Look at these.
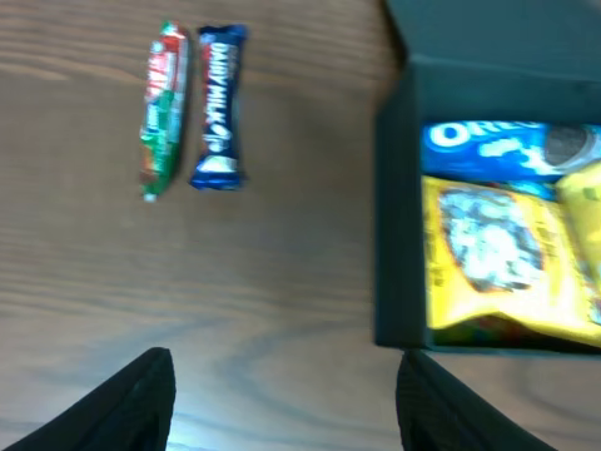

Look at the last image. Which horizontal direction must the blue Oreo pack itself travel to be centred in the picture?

left

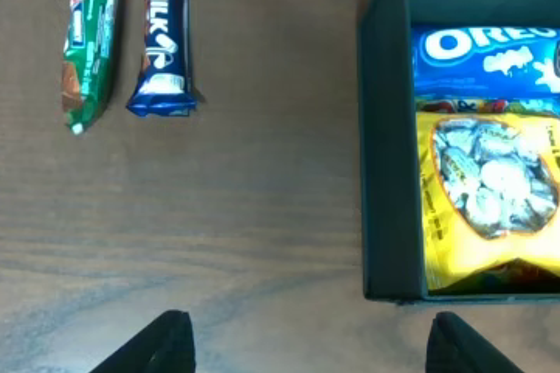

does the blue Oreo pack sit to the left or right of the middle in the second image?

right

